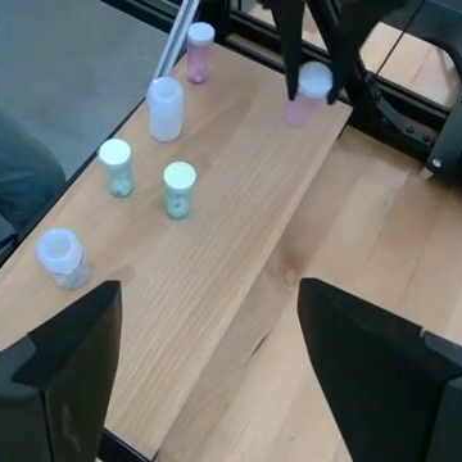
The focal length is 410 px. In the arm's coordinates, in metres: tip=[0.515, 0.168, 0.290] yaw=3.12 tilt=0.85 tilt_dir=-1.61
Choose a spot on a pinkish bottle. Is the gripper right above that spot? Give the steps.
Pinkish bottle: pixel (202, 32)
Spot straight below the gripper: (188, 405)
Error right in the image ≈ 0.012 m
Error up in the image ≈ 0.332 m
Image right, in the arm's axes = (cos(yaw), sin(yaw)) = (cos(3.12), sin(3.12)) = (-1.000, 0.022)
Image up, in the arm's axes = (-sin(yaw), cos(yaw)) = (-0.022, -1.000)
Move = error right · image right + error up · image up = 0.012 · (-1.000, 0.022) + 0.332 · (-0.022, -1.000) = (-0.019, -0.332) m
Target = tip + move = (0.515, 0.168) + (-0.019, -0.332) = (0.496, -0.164) m
Length of the move = √((-0.019)² + (-0.332)²) = 0.333 m
Lined up (within 0.02 m)? 0.333 ≥ 0.02, so no
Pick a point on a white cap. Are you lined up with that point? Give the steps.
White cap: pixel (59, 252)
Spot straight below the gripper: (188, 405)
Error right in the image ≈ -0.099 m
Error up in the image ≈ 0.096 m
Image right, in the arm's axes = (cos(yaw), sin(yaw)) = (cos(3.12), sin(3.12)) = (-1.000, 0.022)
Image up, in the arm's axes = (-sin(yaw), cos(yaw)) = (-0.022, -1.000)
Move = error right · image right + error up · image up = -0.099 · (-1.000, 0.022) + 0.096 · (-0.022, -1.000) = (0.097, -0.098) m
Target = tip + move = (0.515, 0.168) + (0.097, -0.098) = (0.612, 0.070) m
Length of the move = √(0.097² + (-0.098)²) = 0.138 m
Lined up (within 0.02 m)? 0.138 ≥ 0.02, so no
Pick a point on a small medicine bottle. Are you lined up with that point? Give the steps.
Small medicine bottle: pixel (180, 172)
Spot straight below the gripper: (188, 405)
Error right in the image ≈ -0.010 m
Error up in the image ≈ 0.167 m
Image right, in the arm's axes = (cos(yaw), sin(yaw)) = (cos(3.12), sin(3.12)) = (-1.000, 0.022)
Image up, in the arm's axes = (-sin(yaw), cos(yaw)) = (-0.022, -1.000)
Move = error right · image right + error up · image up = -0.010 · (-1.000, 0.022) + 0.167 · (-0.022, -1.000) = (0.006, -0.167) m
Target = tip + move = (0.515, 0.168) + (0.006, -0.167) = (0.521, 0.001) m
Length of the move = √(0.006² + (-0.167)²) = 0.167 m
Lined up (within 0.02 m)? 0.167 ≥ 0.02, so no
